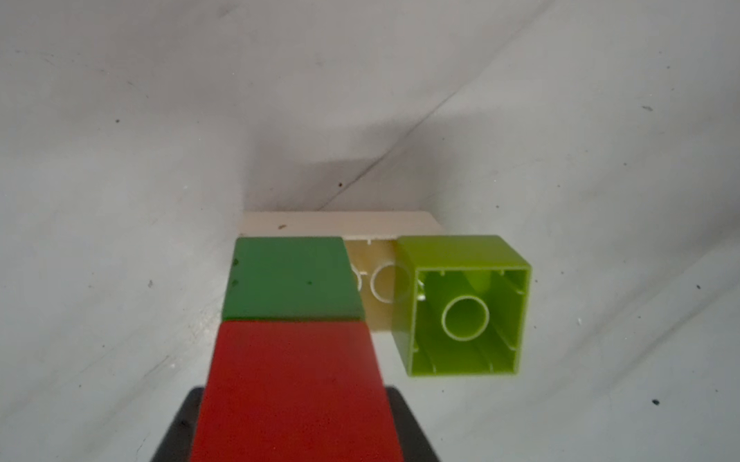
From the camera's point of view, which is nearer: pixel (238, 91) or pixel (179, 323)? pixel (238, 91)
Is it pixel (592, 411) or pixel (80, 210) that's farther from the camera? pixel (592, 411)
is pixel (715, 419) behind pixel (704, 241) depth-wise
Return a boolean. true
Could you tell me how far apart pixel (238, 91) and pixel (704, 241) really are in cm? Just the number. 17.0
What's the camera depth reading for pixel (558, 265) in cm? Just the number. 18.0
